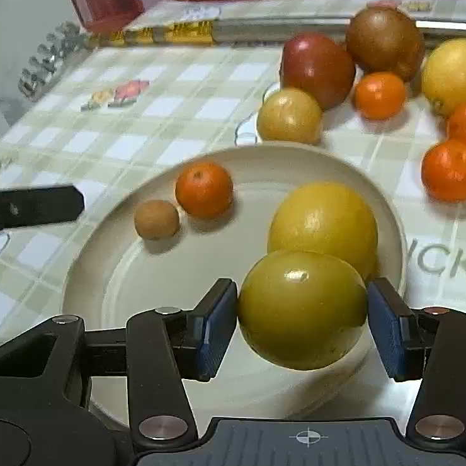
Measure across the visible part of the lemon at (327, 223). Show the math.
True span ≈ 4.9 cm
Endpoints: (277, 209), (377, 238)
Span in the image = sqrt((377 - 277)^2 + (238 - 209)^2) = 104 px
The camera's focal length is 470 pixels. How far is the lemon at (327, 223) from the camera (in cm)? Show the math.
Distance from the camera = focal length * true span / span in the image = 470 * 4.9 / 104 = 22.1 cm
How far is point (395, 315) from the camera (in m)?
0.110
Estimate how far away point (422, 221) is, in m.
0.271
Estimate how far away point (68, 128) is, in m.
0.458
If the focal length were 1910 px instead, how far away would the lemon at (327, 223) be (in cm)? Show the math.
Distance from the camera = focal length * true span / span in the image = 1910 * 4.9 / 104 = 90.0 cm
